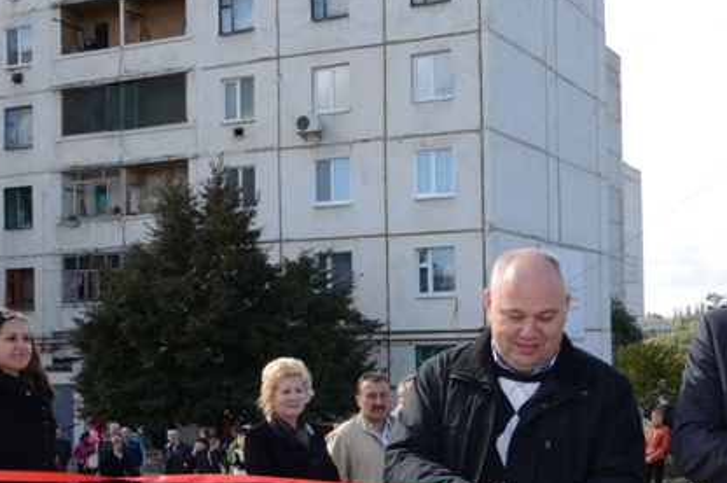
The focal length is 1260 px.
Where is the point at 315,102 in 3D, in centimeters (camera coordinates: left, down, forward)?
(138, -396, 3626)

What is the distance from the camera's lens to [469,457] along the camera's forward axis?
13.3ft

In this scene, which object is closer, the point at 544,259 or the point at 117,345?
the point at 544,259

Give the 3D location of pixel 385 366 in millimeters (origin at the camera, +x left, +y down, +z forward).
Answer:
(-613, 3514, 35286)

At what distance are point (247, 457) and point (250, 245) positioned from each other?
90.6 feet

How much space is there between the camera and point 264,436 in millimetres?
7017

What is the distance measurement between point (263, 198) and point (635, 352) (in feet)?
46.1

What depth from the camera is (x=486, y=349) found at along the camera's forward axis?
4137 mm

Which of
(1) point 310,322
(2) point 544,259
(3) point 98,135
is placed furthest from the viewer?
(3) point 98,135

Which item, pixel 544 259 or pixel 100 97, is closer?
pixel 544 259

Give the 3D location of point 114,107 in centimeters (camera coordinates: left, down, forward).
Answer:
(774, -415, 3926)

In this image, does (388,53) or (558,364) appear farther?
(388,53)

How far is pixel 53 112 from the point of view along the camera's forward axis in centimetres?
4015

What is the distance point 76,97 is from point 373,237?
11210mm

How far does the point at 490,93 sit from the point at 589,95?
28.1 ft

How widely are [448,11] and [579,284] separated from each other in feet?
32.3

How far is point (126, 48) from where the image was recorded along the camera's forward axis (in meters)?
38.9

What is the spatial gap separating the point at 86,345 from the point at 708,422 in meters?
32.4

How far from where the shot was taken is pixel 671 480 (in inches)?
990

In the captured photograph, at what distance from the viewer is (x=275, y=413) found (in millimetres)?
7072

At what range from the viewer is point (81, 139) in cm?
3953

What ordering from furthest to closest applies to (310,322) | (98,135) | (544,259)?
(98,135) → (310,322) → (544,259)

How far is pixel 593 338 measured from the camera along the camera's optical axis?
39999 mm
